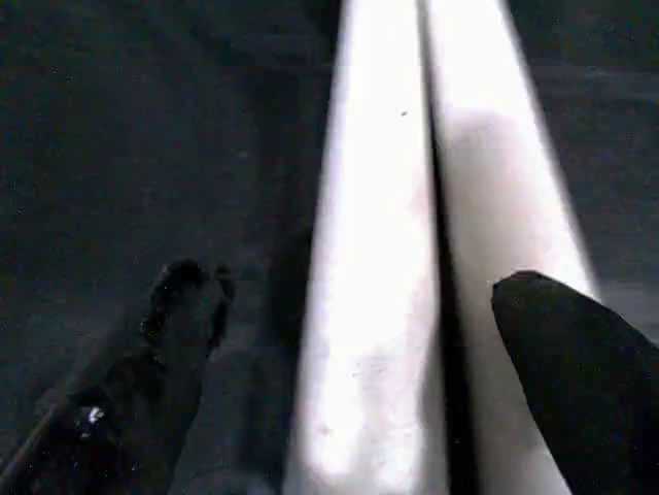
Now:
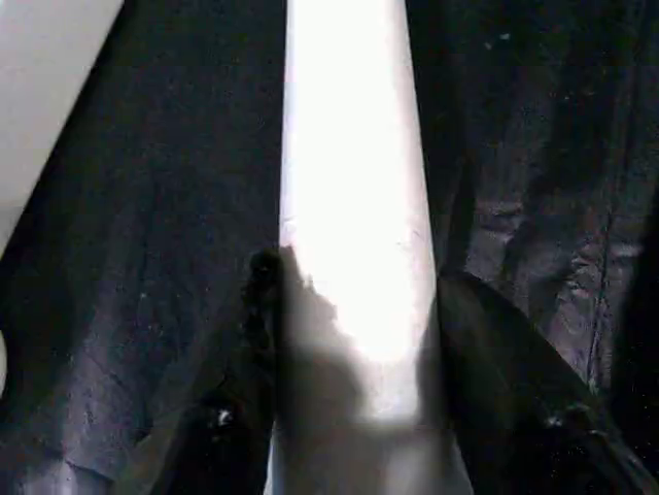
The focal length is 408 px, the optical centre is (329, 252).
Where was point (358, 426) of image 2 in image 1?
out of view
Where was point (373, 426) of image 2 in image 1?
out of view
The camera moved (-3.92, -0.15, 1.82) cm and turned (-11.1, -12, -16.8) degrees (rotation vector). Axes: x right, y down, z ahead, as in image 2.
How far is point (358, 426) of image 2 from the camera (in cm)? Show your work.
Same point in image 1: out of view, so can't triangulate
Estimated depth ≈ 7.9 cm
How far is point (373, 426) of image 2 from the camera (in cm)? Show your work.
Same point in image 1: out of view, so can't triangulate
Estimated depth ≈ 7.9 cm
